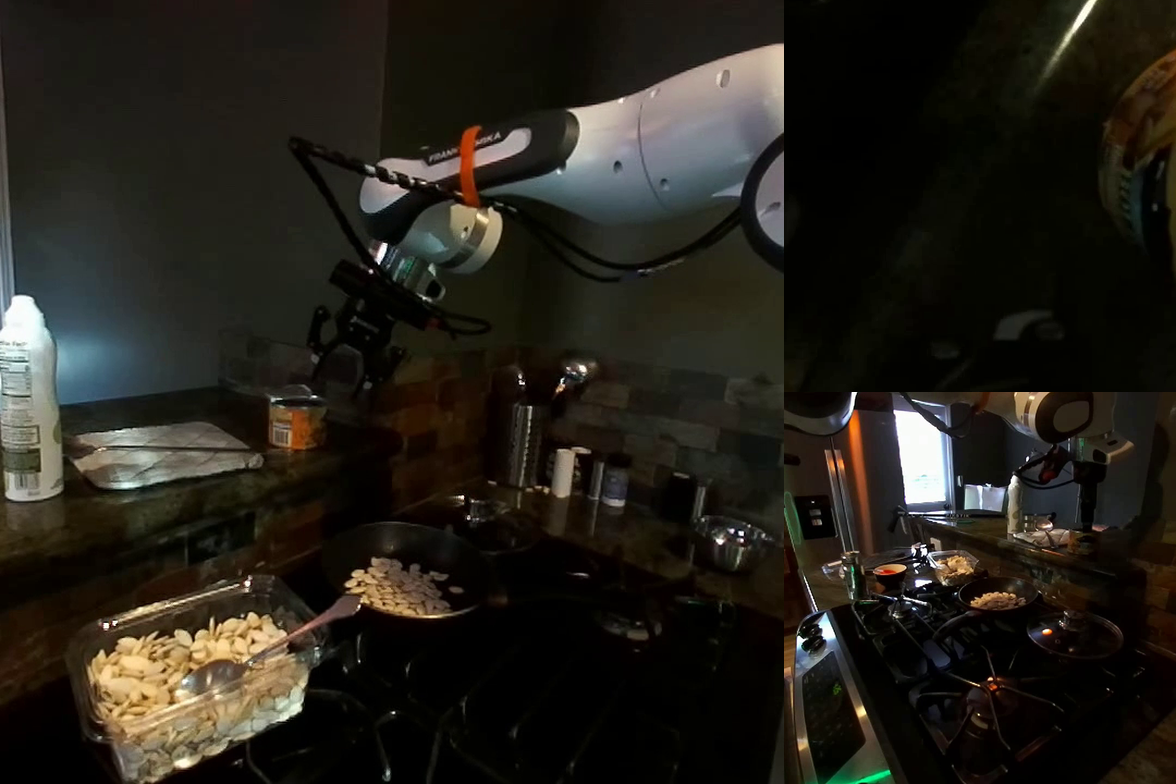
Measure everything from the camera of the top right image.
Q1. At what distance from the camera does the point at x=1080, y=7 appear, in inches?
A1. 9 in

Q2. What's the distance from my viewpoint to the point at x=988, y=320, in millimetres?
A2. 249 mm

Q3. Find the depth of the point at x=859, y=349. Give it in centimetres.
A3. 25 cm

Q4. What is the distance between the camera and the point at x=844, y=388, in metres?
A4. 0.25 m

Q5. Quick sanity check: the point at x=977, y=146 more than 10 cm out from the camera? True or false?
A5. True

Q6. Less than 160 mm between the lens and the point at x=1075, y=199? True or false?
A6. False

